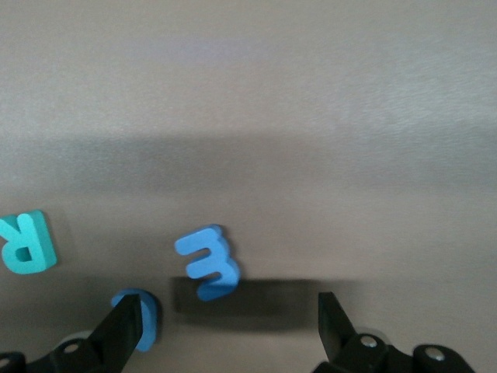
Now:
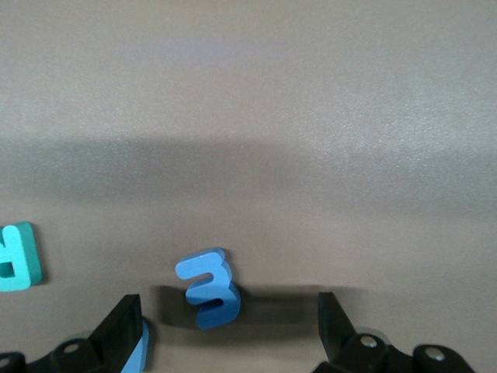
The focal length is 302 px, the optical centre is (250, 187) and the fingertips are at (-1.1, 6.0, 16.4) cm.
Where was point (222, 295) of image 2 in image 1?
[220, 268]
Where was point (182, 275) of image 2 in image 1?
[182, 251]
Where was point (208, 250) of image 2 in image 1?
[204, 227]
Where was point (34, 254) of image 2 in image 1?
[47, 239]
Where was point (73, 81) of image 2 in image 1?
[68, 75]
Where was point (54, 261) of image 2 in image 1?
[65, 245]
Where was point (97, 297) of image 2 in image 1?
[107, 277]
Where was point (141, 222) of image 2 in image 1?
[143, 207]
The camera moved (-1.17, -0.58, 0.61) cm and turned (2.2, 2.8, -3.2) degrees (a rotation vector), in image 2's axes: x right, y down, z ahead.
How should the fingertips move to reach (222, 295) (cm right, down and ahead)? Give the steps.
Same point in image 1: (220, 268)
Lens distortion: small
Without the rotation = (220, 268) rotated by (-2.2, -2.8, 3.2) degrees = (200, 279)
Parallax in x = 200 − 222 = -22 px
Pixels from centre = 200 − 250 = -50 px
Depth = (focal length × move right − pixels from centre × move ahead) ÷ parallax = (302 × (-1.17) − (-50) × 0.61) ÷ (-22) = (-353.34 − (-30.5)) ÷ (-22) = -322.84 ÷ (-22) = 14.7 cm
Right of the camera = (x − centre x) × depth ÷ focal length = (222 − 250) × 14.7 ÷ 302 = -1.4 cm
Down from the camera = (y − centre y) × depth ÷ focal length = (295 − 187) × 14.7 ÷ 302 = 5.3 cm
Offset = (right, down, depth) − fingertips = (-1.4, 5.3, 14.7) − (-1.1, 6.0, 16.4) = (-0.3, -0.7, -1.7) cm
Between the fingers? yes
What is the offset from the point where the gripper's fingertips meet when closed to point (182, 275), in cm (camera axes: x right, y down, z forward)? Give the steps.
Same point in image 1: (182, 251)
Lens distortion: small
Without the rotation = (182, 251) rotated by (-2.2, -2.8, 3.2) degrees = (162, 260)
Parallax in x = 162 − 182 = -20 px
Pixels from centre = 162 − 250 = -88 px
Depth = (focal length × move right − pixels from centre × move ahead) ÷ parallax = (302 × (-1.17) − (-88) × 0.61) ÷ (-20) = (-353.34 − (-53.68)) ÷ (-20) = -299.66 ÷ (-20) = 15.0 cm
Right of the camera = (x − centre x) × depth ÷ focal length = (182 − 250) × 15.0 ÷ 302 = -3.4 cm
Down from the camera = (y − centre y) × depth ÷ focal length = (275 − 187) × 15.0 ÷ 302 = 4.4 cm
Offset = (right, down, depth) − fingertips = (-3.4, 4.4, 15.0) − (-1.1, 6.0, 16.4) = (-2.3, -1.6, -1.4) cm
Between the fingers? no
